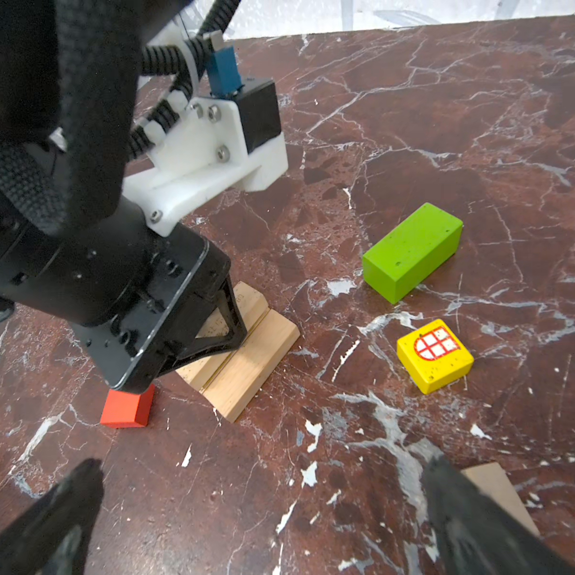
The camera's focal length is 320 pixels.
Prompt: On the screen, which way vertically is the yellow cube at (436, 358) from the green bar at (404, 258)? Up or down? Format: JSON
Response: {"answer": "down"}

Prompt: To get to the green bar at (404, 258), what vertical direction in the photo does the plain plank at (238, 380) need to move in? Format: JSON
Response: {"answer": "up"}

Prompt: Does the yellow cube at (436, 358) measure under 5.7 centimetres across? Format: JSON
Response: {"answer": true}

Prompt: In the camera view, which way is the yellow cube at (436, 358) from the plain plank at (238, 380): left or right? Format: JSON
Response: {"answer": "right"}

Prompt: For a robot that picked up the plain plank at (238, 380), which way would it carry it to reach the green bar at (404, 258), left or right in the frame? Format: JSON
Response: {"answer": "right"}

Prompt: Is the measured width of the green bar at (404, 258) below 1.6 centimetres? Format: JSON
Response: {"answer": false}

